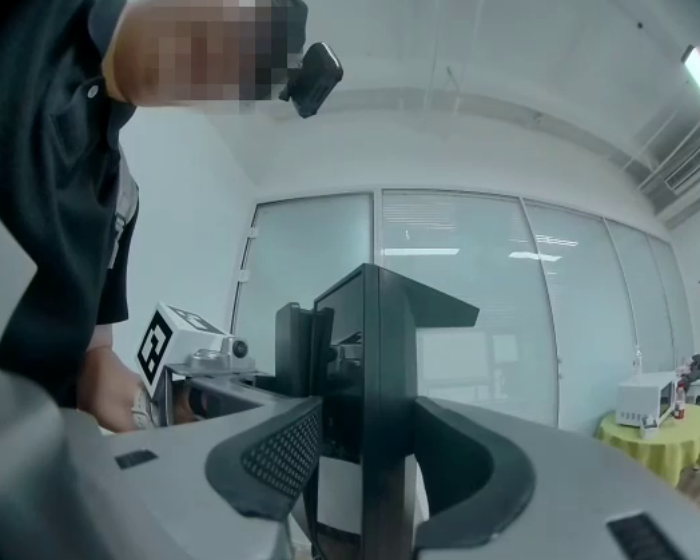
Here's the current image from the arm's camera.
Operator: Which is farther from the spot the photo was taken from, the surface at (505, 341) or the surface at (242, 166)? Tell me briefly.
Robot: The surface at (242, 166) lies farther out.
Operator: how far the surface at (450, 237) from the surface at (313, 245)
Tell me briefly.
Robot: approx 87.3 centimetres
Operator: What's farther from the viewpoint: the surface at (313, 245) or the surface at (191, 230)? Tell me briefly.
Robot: The surface at (313, 245), by depth.
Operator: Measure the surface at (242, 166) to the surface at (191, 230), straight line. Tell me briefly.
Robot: Estimated: 69.1 centimetres.
